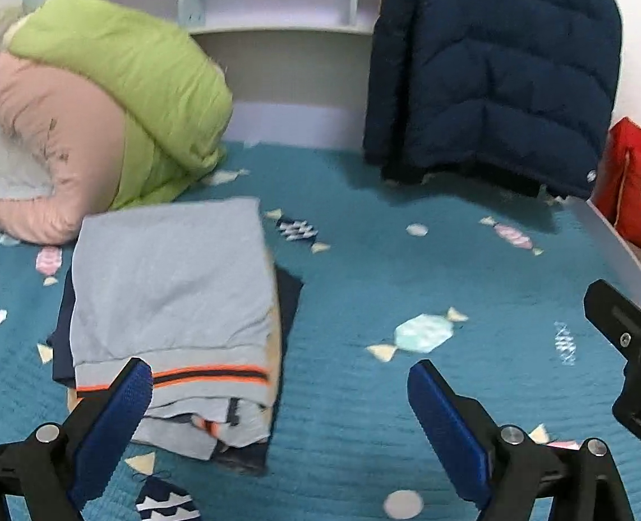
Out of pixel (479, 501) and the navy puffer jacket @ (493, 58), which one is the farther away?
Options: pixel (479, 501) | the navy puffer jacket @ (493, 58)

the navy puffer jacket @ (493, 58)

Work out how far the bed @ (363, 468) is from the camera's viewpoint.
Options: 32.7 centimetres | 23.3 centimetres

32.7 centimetres

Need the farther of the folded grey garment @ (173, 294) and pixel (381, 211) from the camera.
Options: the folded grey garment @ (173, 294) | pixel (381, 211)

pixel (381, 211)

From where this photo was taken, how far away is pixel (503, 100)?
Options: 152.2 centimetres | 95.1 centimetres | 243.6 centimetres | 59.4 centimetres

59.4 centimetres

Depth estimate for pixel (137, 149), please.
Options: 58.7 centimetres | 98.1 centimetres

58.7 centimetres

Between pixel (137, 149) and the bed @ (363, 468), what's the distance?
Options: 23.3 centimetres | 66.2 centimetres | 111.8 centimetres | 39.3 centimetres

66.2 centimetres

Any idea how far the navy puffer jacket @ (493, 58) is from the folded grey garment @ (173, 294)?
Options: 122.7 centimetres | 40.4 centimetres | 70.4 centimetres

70.4 centimetres

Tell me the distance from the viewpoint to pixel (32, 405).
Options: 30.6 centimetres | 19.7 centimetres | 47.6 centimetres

30.6 centimetres

